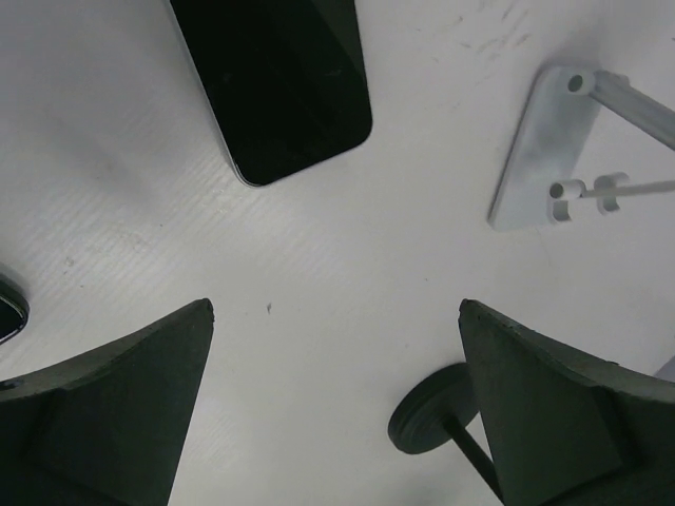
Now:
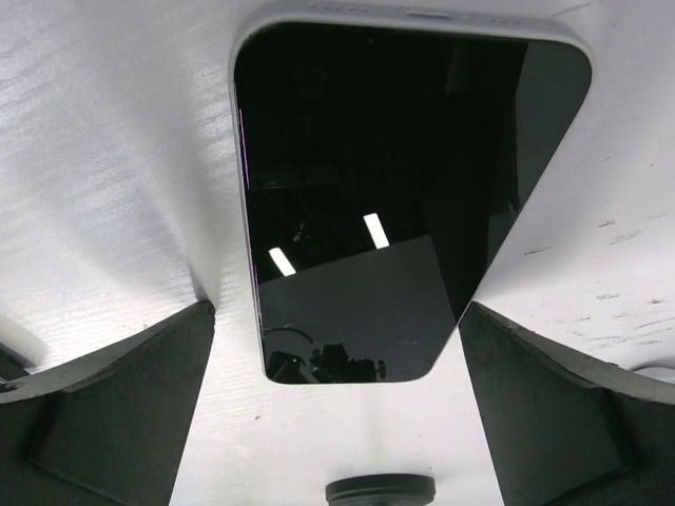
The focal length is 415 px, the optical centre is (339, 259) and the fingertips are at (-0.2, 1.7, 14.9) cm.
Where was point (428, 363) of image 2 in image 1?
[365, 103]
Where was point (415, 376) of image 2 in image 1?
[364, 133]
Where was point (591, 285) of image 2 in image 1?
out of view
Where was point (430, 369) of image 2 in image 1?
[372, 115]
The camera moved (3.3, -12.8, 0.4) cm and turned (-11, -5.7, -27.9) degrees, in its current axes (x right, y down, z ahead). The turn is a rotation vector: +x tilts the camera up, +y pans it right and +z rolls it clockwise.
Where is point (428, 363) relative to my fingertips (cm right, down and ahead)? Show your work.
Match in image 1: (365, 103)
Lens distortion: small
Without the rotation = (365, 103) rotated by (11, 5.7, 27.9) degrees = (509, 48)
Shift in y = 48 - 363 = -315 px
Pixels from centre = 48 - 259 = -211 px
Depth = (focal length · move down - pixels from centre · move ahead) / shift = (415 · (-12.8) - (-211) · 0.4) / (-315) = (-5312 - (-84.4)) / (-315) = -5227.6 / (-315) = 16.6 cm
Right of the camera = (x - centre x) · depth / focal length = (428 - 339) · 16.6 / 415 = 3.6 cm
Down from the camera = (y - centre y) · depth / focal length = (363 - 259) · 16.6 / 415 = 4.2 cm
From the fingertips = (right, down, depth) - fingertips = (3.6, 4.2, 16.6) - (-0.2, 1.7, 14.9) = (3.8, 2.5, 1.7) cm
Would closing now pinch that exact spot? no
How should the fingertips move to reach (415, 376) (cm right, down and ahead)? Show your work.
Match in image 1: (364, 133)
Lens distortion: small
Without the rotation = (364, 133) rotated by (11, 5.7, 27.9) degrees = (490, 80)
Shift in y = 80 - 376 = -296 px
Pixels from centre = 80 - 259 = -179 px
Depth = (focal length · move down - pixels from centre · move ahead) / shift = (415 · (-12.8) - (-179) · 0.4) / (-296) = (-5312 - (-71.6)) / (-296) = -5240.4 / (-296) = 17.7 cm
Right of the camera = (x - centre x) · depth / focal length = (415 - 339) · 17.7 / 415 = 3.2 cm
Down from the camera = (y - centre y) · depth / focal length = (376 - 259) · 17.7 / 415 = 5.0 cm
From the fingertips = (right, down, depth) - fingertips = (3.2, 5.0, 17.7) - (-0.2, 1.7, 14.9) = (3.4, 3.3, 2.8) cm
Would closing now pinch that exact spot? no
